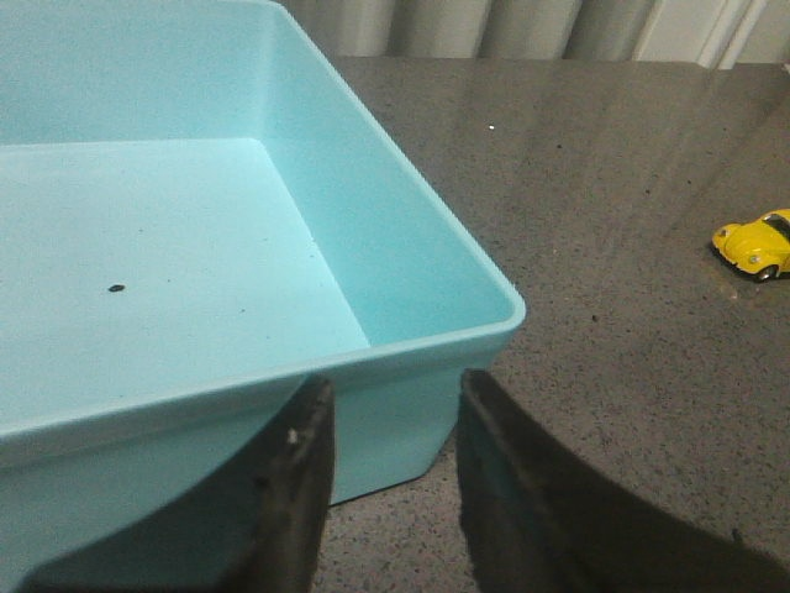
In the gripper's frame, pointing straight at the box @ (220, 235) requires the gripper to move down.
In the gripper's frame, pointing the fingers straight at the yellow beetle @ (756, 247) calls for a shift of 27.3 centimetres right and 7.1 centimetres down.
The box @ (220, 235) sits 27.4 centimetres from the gripper's fingertips.
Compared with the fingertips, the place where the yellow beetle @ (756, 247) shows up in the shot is higher.
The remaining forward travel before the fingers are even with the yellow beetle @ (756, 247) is 33.3 centimetres.
